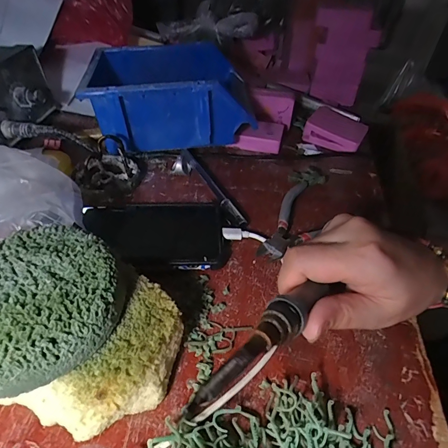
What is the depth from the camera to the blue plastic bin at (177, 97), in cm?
39.6
